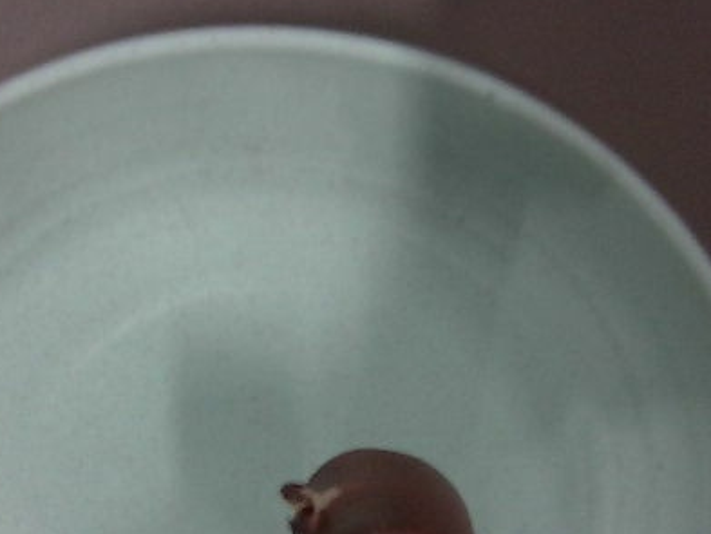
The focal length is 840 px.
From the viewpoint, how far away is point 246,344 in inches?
6.64

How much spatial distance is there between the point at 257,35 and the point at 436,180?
0.04 m

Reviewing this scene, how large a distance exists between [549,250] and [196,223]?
6.8 cm

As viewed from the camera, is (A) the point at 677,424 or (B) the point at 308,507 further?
(A) the point at 677,424

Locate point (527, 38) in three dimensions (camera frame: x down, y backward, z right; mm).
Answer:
(-44, -165, 33)

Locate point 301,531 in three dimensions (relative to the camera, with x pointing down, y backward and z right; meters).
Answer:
(0.043, -0.132, -0.009)

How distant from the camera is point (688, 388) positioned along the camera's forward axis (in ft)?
0.53

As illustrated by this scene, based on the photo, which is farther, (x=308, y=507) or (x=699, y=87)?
(x=699, y=87)

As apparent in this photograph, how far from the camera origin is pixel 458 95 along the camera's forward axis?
0.462 feet

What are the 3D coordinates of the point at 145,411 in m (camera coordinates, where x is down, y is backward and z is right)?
(0.030, -0.170, -0.043)

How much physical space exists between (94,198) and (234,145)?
0.03 meters

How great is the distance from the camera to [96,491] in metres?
0.17

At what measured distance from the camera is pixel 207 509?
0.17 meters

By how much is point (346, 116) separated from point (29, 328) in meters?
0.07

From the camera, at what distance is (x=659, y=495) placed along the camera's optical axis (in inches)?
6.81

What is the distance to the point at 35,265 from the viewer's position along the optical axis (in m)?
0.16

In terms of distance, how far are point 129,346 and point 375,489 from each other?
6.4cm

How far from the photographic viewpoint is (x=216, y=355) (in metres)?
0.17

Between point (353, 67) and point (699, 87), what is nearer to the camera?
point (353, 67)

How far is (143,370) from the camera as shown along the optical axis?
0.17 m

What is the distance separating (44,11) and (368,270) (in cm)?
7.8
